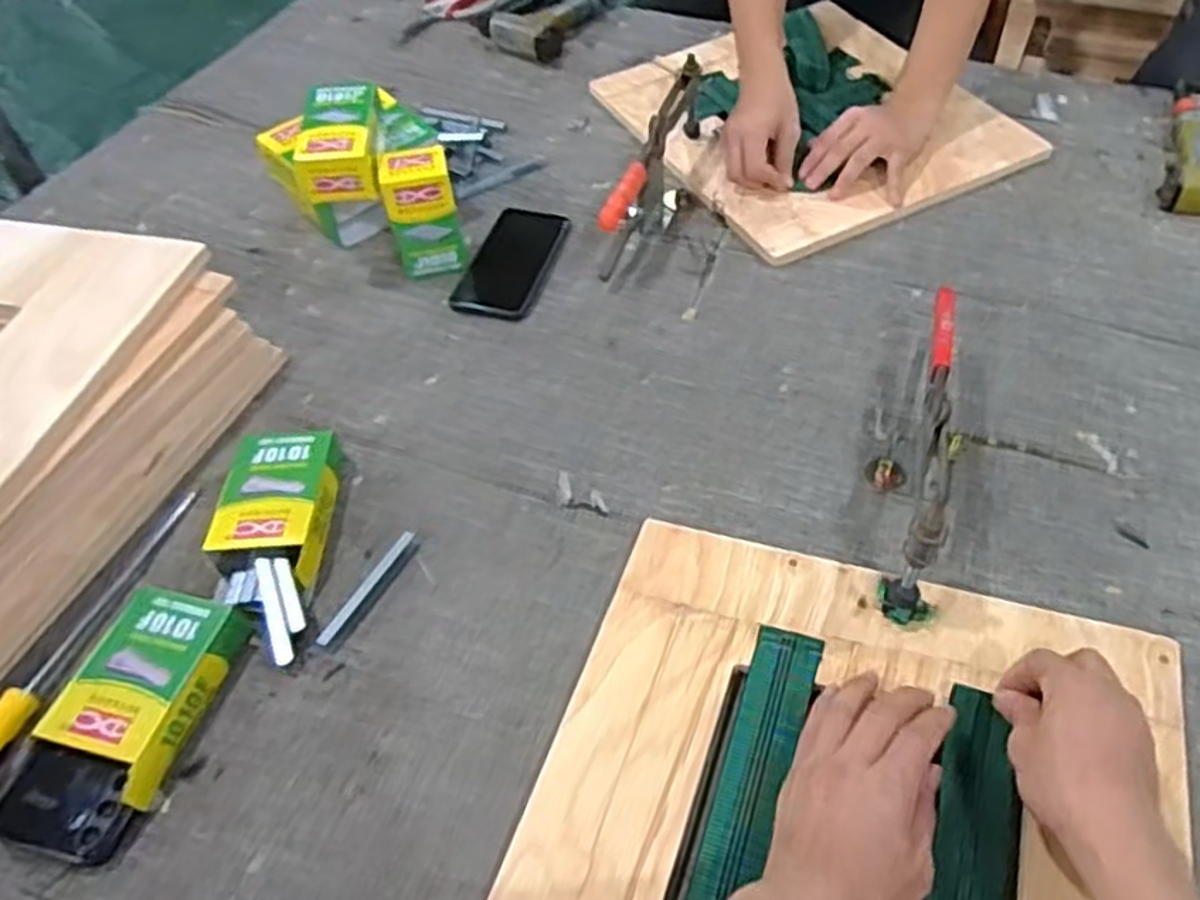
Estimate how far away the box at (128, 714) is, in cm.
60.0
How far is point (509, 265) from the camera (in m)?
0.92
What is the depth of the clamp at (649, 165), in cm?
95.9
